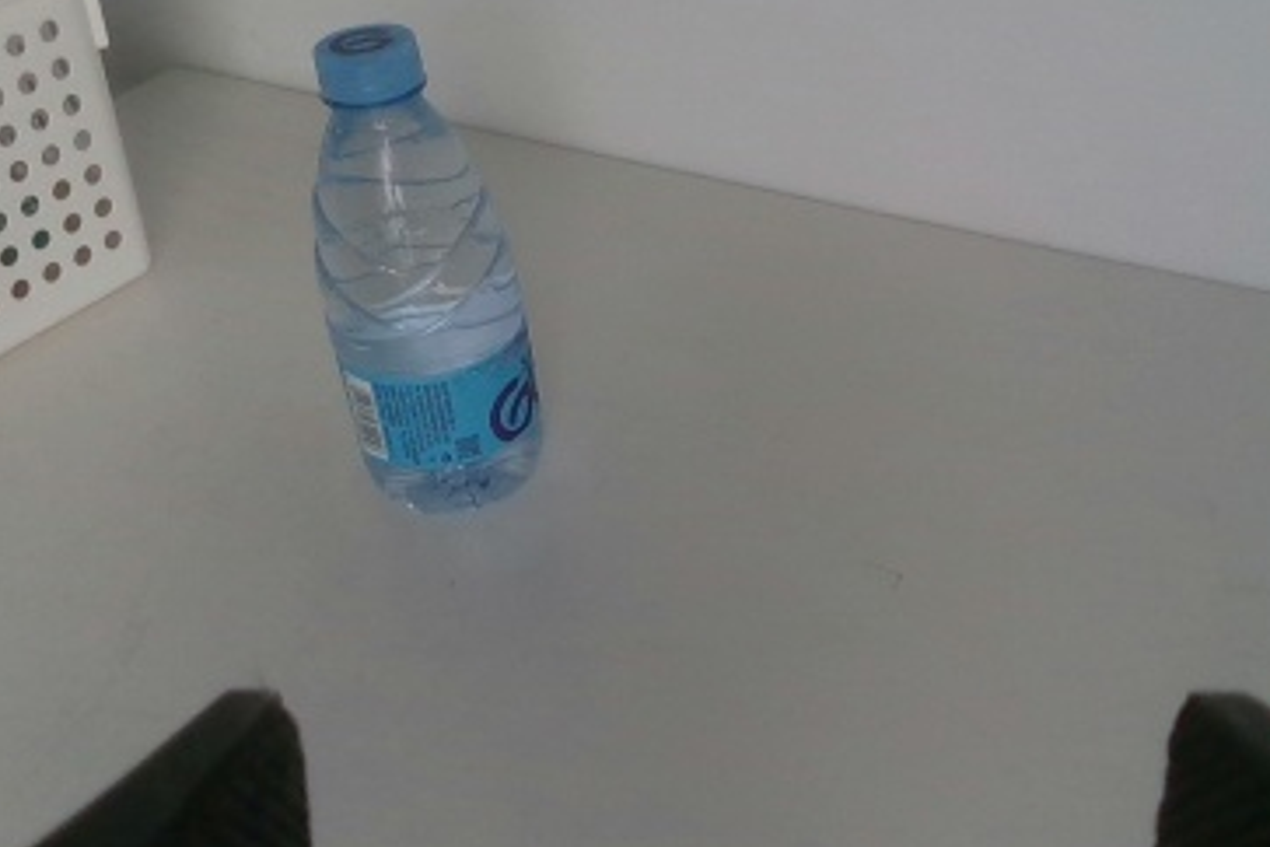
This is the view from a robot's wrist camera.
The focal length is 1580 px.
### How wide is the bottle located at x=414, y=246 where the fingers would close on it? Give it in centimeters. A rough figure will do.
Around 6 centimeters, I'd say.

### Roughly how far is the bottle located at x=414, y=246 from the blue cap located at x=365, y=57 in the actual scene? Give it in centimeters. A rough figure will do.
About 6 centimeters apart.

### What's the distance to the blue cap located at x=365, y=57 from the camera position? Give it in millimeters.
473 millimeters or so.

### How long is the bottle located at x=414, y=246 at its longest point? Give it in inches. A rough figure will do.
6 inches end to end.

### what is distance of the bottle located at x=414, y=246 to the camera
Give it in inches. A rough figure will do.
Its depth is about 20 inches.

